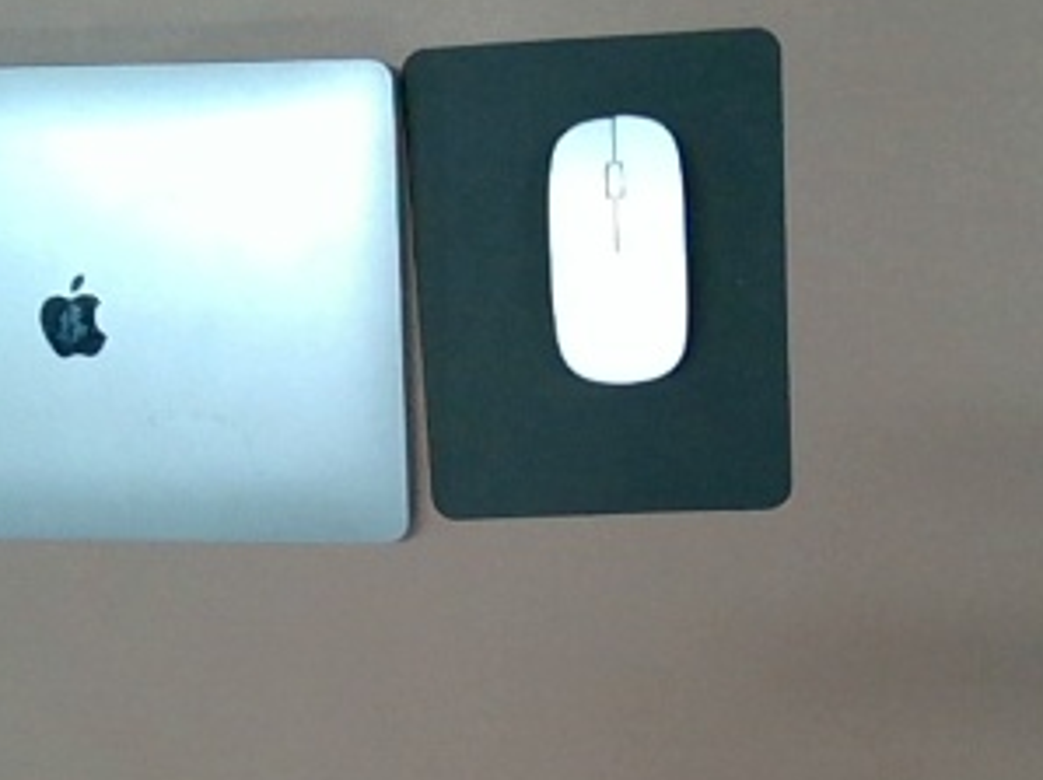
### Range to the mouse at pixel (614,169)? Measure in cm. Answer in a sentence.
Relative to the camera, the mouse at pixel (614,169) sits at a depth of 57.7 cm.

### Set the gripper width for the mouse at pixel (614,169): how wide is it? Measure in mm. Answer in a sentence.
The mouse at pixel (614,169) has a width of 57 mm.

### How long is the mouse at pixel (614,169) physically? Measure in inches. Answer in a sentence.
End to end, the mouse at pixel (614,169) spans about 4.4 in.

